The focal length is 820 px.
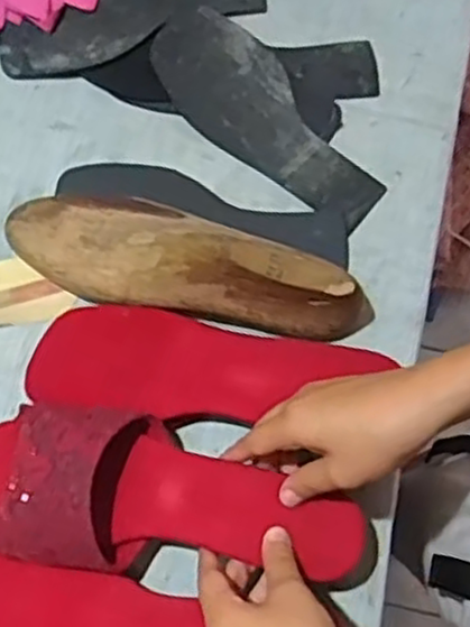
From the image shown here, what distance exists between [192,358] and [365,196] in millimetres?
174

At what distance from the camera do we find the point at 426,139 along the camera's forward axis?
607mm

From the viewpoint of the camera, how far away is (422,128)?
2.015 feet

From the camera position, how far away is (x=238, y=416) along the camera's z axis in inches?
20.78

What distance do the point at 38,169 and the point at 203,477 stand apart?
0.266 meters

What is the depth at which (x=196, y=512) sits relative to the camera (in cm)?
49.4

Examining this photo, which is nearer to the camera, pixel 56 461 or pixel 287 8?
pixel 56 461

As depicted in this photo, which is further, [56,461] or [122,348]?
[122,348]

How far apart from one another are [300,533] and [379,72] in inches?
14.02

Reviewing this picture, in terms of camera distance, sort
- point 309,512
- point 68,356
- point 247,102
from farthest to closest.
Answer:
point 247,102, point 68,356, point 309,512

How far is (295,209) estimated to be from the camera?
59.9 centimetres

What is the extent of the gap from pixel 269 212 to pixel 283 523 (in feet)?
0.750

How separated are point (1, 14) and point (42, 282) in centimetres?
22.4

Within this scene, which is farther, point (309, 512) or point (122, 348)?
point (122, 348)

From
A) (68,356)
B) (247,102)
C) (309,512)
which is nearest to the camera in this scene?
(309,512)

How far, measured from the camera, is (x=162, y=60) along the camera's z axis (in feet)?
2.052

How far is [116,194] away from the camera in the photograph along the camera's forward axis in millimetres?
585

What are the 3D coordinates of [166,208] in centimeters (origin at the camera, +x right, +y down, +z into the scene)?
(-4.7, -7.4, 57.6)

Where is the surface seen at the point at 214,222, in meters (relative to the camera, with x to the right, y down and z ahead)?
(-0.014, -0.063, 0.570)

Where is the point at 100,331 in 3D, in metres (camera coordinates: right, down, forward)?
(-0.090, 0.012, 0.554)

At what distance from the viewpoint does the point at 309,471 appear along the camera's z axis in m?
0.466

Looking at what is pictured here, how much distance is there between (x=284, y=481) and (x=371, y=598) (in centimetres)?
10.6

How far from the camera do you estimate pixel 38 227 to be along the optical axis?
1.842 ft
